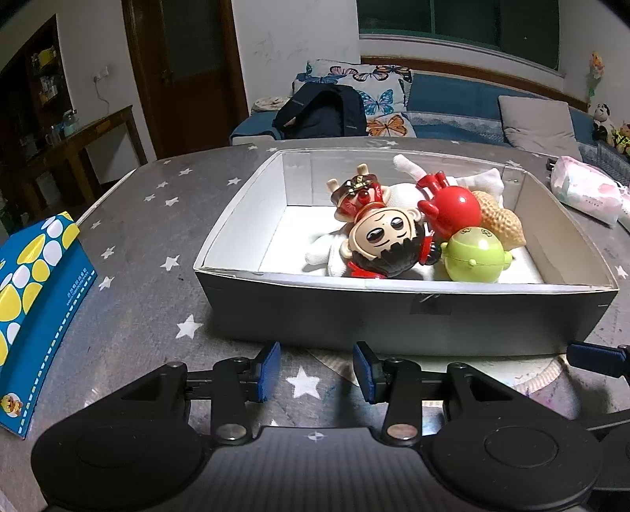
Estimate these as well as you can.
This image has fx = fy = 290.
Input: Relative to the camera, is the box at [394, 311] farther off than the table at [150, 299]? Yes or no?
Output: no
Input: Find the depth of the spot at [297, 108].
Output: approximately 1007 mm
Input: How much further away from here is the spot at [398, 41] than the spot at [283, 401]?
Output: approximately 1455 mm
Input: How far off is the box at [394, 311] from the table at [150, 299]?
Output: approximately 221 mm
